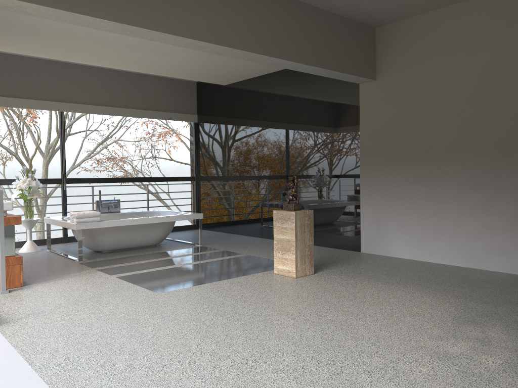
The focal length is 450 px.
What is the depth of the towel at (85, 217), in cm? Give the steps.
Edge pixels: (69, 217), (100, 215)
Physical span ≈ 40.0 cm
Span in the image = sqrt((100 - 69)^2 + (217 - 215)^2) = 31 px
Depth = focal length * physical span / span in the image = 450 * 40.0 / 31 = 580.6 cm
